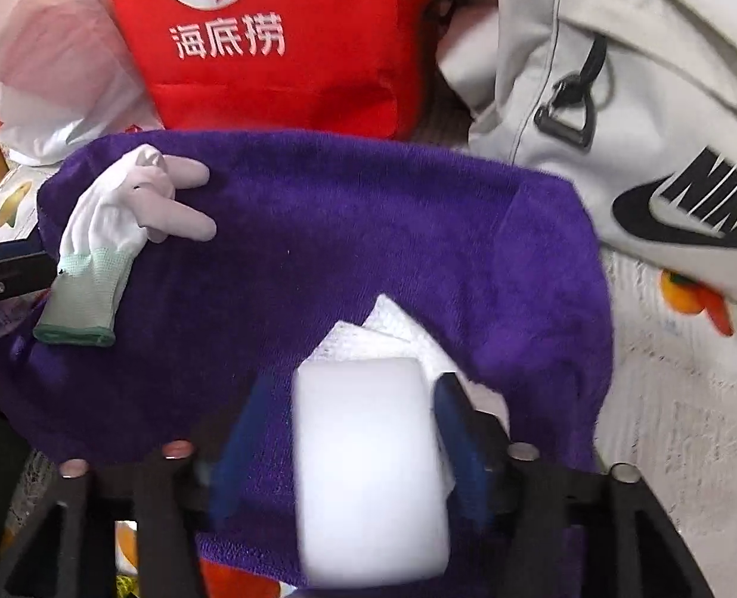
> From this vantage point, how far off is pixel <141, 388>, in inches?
6 inches
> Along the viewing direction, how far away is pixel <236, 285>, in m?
0.18 metres
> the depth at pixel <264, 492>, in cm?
13 centimetres
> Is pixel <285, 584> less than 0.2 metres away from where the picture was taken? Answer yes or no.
yes
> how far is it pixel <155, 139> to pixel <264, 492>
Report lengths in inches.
9 inches
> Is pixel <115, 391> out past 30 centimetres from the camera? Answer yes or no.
no
